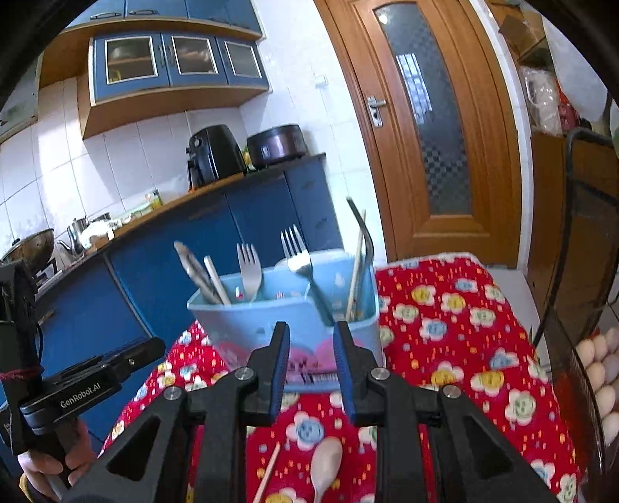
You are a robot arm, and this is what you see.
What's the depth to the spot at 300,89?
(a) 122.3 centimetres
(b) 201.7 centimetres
a
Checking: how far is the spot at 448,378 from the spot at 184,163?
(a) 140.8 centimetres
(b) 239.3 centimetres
a
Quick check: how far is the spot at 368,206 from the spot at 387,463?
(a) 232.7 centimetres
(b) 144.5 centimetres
b
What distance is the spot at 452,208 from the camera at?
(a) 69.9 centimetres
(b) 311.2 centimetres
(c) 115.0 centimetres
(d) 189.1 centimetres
c
